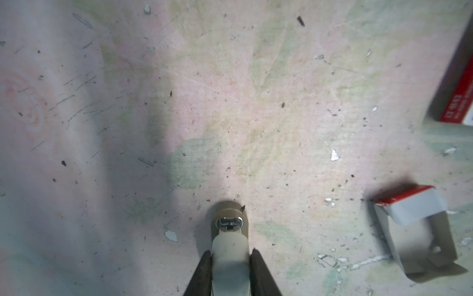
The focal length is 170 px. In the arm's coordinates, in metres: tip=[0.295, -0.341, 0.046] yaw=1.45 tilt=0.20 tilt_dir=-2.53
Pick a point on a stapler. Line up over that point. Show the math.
Stapler: at (230, 271)
Where the gripper would land: (228, 257)
Error right in the image ≈ 0.003 m
Error up in the image ≈ 0.003 m
Image right, in the arm's axes = (cos(yaw), sin(yaw)) = (cos(1.45), sin(1.45)) = (0.121, 0.993)
Image up, in the arm's axes = (-sin(yaw), cos(yaw)) = (-0.993, 0.121)
Move = error right × image right + error up × image up = 0.003 × (0.121, 0.993) + 0.003 × (-0.993, 0.121) = (-0.003, 0.003) m
Goal = tip + move = (0.295, -0.341) + (-0.003, 0.003) = (0.292, -0.338) m
Length of the move = √((-0.003)² + 0.003²) = 0.004 m
Lined up already (within 0.02 m)? 0.004 < 0.02, so yes
